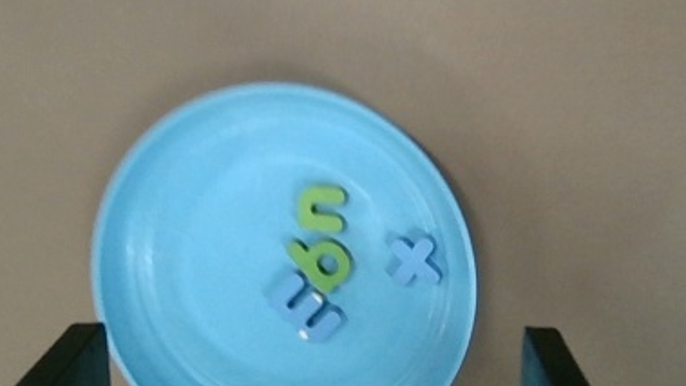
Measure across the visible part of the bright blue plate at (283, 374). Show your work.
Physical span ≈ 19.9 cm
Opposite edges: (93, 277), (475, 277)
Span in the image = 475 − 93 = 382 px
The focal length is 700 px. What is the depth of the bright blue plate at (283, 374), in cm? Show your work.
Distance = focal length × physical span / span in the image = 700 × 19.9 / 382 = 36.5 cm
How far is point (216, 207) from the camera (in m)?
0.379
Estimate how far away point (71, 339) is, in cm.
13.9
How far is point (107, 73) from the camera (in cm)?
39.0
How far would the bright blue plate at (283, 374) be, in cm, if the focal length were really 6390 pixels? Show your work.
Distance = focal length × physical span / span in the image = 6390 × 19.9 / 382 = 332.9 cm
